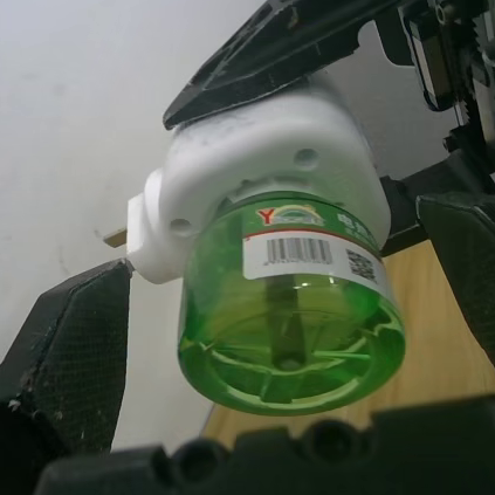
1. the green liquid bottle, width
4.2 centimetres
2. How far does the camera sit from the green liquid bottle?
9.0 centimetres
